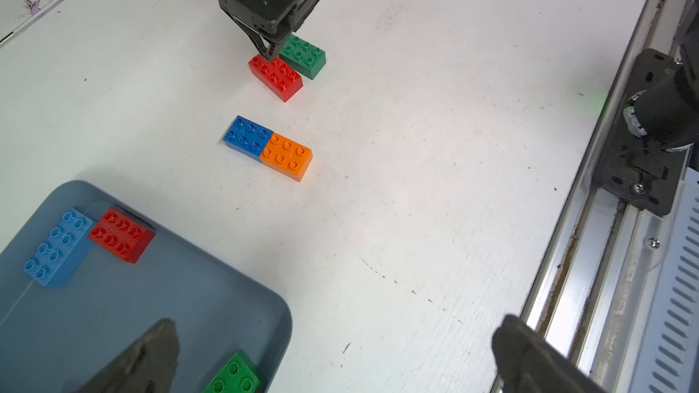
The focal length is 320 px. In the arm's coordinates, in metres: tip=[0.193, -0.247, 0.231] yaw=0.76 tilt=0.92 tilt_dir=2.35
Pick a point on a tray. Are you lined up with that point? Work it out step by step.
Tray: at (12, 344)
Where the gripper would land if lowered straight down: (346, 320)
Error right in the picture ≈ -0.312 m
Error up in the picture ≈ -0.019 m
Picture right, in the arm's axes = (cos(yaw), sin(yaw)) = (cos(0.76), sin(0.76)) = (0.725, 0.689)
Picture up, in the arm's axes = (-sin(yaw), cos(yaw)) = (-0.689, 0.725)
Move = error right · picture right + error up · picture up = -0.312 · (0.725, 0.689) + (-0.019) · (-0.689, 0.725) = (-0.213, -0.229) m
Target = tip + move = (0.193, -0.247) + (-0.213, -0.229) = (-0.020, -0.476) m
Distance to move = √((-0.213)² + (-0.229)²) = 0.313 m
Lined up (within 0.02 m)? 0.313 ≥ 0.02, so no
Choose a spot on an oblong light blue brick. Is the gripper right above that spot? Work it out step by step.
Oblong light blue brick: at (58, 248)
Where the gripper would land if lowered straight down: (346, 320)
Error right in the picture ≈ -0.282 m
Error up in the picture ≈ 0.059 m
Picture right, in the arm's axes = (cos(yaw), sin(yaw)) = (cos(0.76), sin(0.76)) = (0.725, 0.689)
Picture up, in the arm's axes = (-sin(yaw), cos(yaw)) = (-0.689, 0.725)
Move = error right · picture right + error up · picture up = -0.282 · (0.725, 0.689) + 0.059 · (-0.689, 0.725) = (-0.245, -0.152) m
Target = tip + move = (0.193, -0.247) + (-0.245, -0.152) = (-0.052, -0.399) m
Distance to move = √((-0.245)² + (-0.152)²) = 0.288 m
Lined up (within 0.02 m)? 0.288 ≥ 0.02, so no
